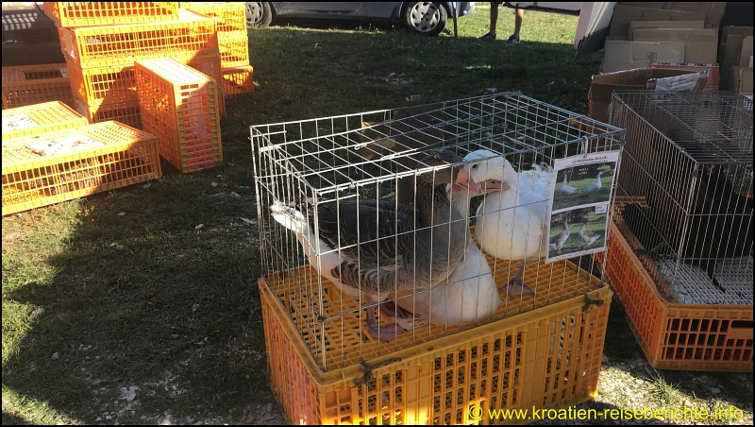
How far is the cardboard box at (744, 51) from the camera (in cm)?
678.5
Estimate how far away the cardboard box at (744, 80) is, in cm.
595.7
